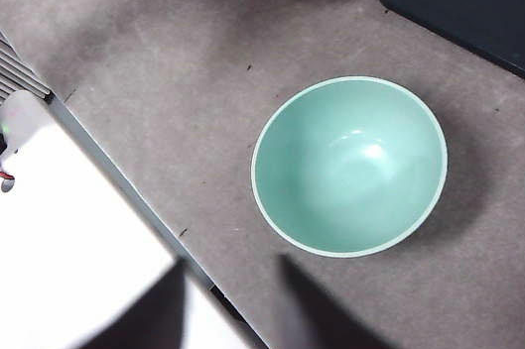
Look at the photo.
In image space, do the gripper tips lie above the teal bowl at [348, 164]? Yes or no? No.
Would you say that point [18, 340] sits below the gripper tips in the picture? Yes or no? Yes.
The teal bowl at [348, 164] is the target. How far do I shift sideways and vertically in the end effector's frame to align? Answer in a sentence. It's 8.8 cm to the right and 4.9 cm down.
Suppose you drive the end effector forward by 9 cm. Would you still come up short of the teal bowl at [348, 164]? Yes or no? Yes
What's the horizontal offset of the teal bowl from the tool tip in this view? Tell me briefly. About 8.8 cm to the right.
